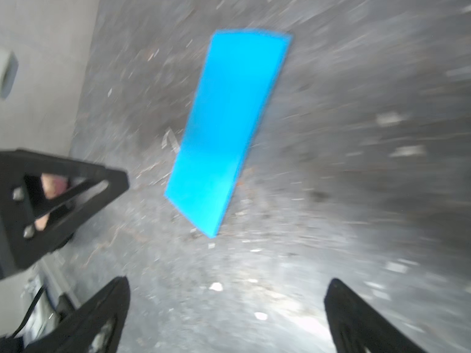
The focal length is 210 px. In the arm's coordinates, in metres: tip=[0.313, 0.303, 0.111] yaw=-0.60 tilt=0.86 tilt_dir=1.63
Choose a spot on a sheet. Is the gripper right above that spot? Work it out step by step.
Sheet: at (229, 128)
Spot straight below the gripper: (292, 250)
Gap right in the picture ~ -0.061 m
Gap up in the picture ~ 0.114 m
Picture right, in the arm's axes = (cos(yaw), sin(yaw)) = (cos(-0.60), sin(-0.60)) = (0.825, -0.565)
Picture up, in the arm's axes = (-sin(yaw), cos(yaw)) = (0.565, 0.825)
Move = gap right * picture right + gap up * picture up = -0.061 * (0.825, -0.565) + 0.114 * (0.565, 0.825) = (0.014, 0.129) m
Target = tip + move = (0.313, 0.303) + (0.014, 0.129) = (0.327, 0.432) m
Length of the move = sqrt(0.014**2 + 0.129**2) = 0.130 m
Lined up (within 0.02 m)? 0.130 >= 0.02, so no
